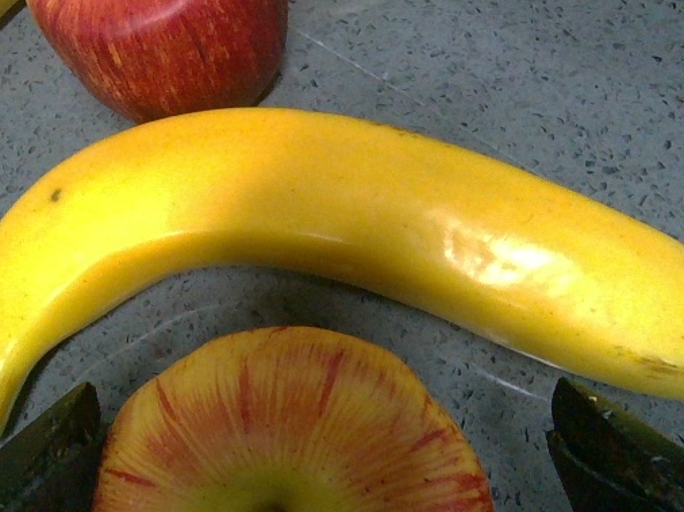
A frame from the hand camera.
- Approaching the apple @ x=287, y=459 to sweep it over to the long yellow banana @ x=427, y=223: come at it from the left or right, in camera terms?
- Left
- Quick one: tapping the long yellow banana to move it nearer the apple. left or right side, as seen in the image?
- Right
- Would a student be correct in claiming the camera is closer to the apple than to the long yellow banana?
- Yes
